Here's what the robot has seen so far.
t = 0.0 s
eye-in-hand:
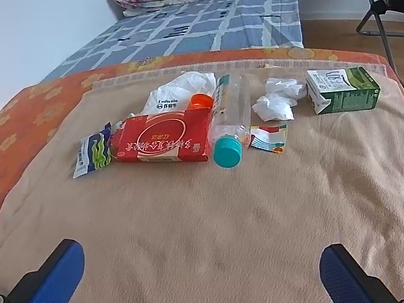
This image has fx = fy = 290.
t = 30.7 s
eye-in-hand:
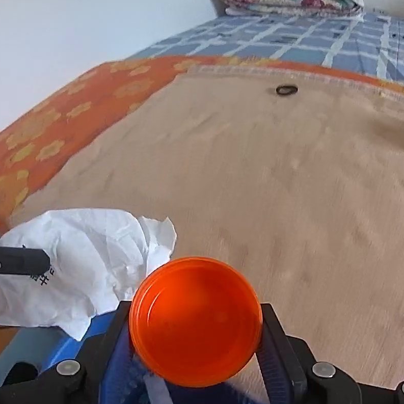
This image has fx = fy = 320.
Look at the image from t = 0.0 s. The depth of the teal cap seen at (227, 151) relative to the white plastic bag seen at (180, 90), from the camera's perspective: closer.
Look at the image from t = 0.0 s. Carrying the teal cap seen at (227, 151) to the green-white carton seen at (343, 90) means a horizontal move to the right in the frame.
